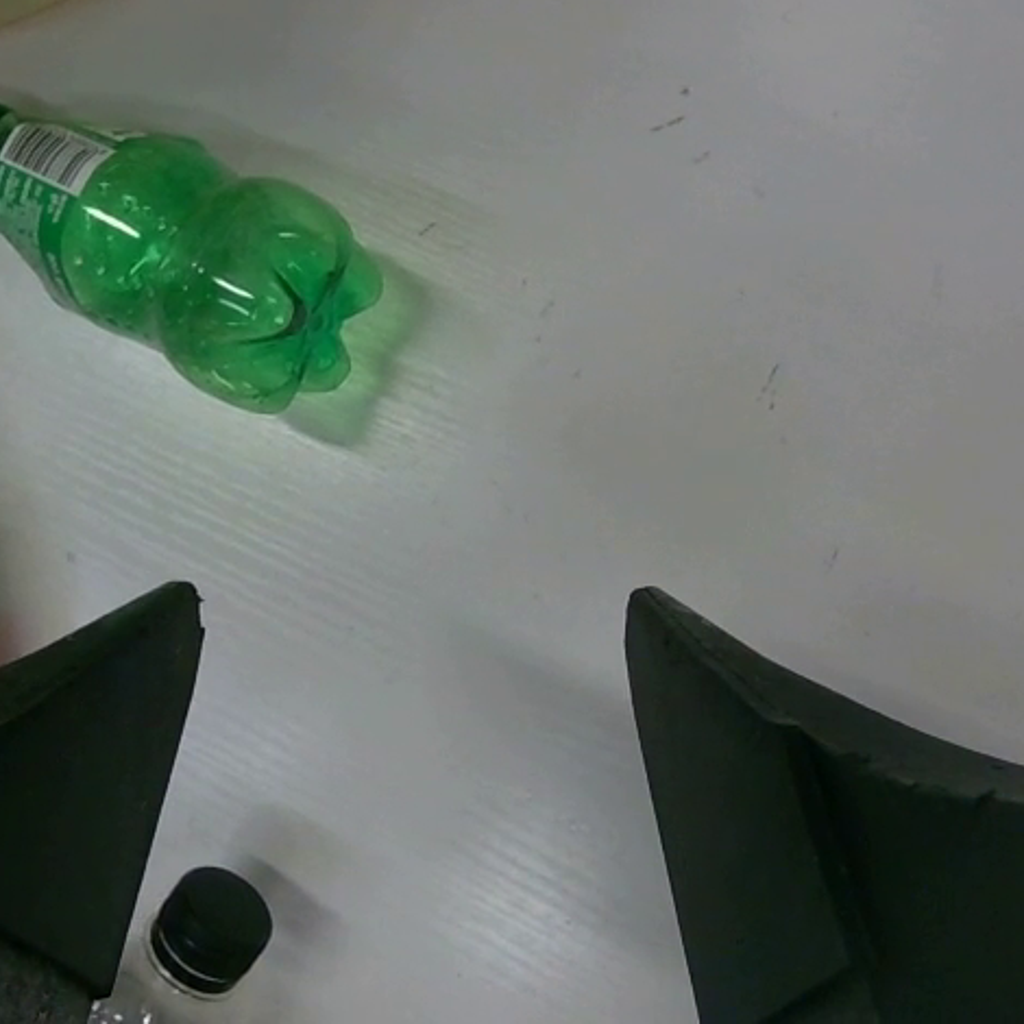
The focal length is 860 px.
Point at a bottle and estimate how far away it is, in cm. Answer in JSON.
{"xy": [236, 273], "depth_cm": 21.5}
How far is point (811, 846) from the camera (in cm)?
7.5
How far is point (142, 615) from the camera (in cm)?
12.5
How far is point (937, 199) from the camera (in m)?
0.248
